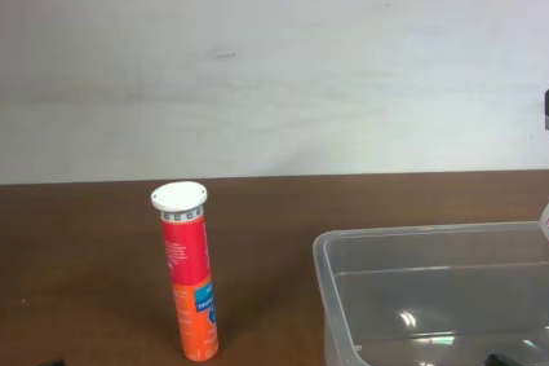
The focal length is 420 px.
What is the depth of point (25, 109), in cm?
56.7
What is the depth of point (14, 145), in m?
0.591
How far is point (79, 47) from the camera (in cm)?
53.4
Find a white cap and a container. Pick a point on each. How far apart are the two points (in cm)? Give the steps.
White cap: at (177, 197), depth ≈ 26.3 cm
Container: at (443, 295), depth ≈ 32.3 cm
Gap across the image ≈ 20.3 cm
Depth gap = 32.3 - 26.3 = 6.0 cm
Straight-line distance = sqrt(gap across the image^2 + depth gap^2) = sqrt(20.3^2 + 6.0^2) = 21.2 cm
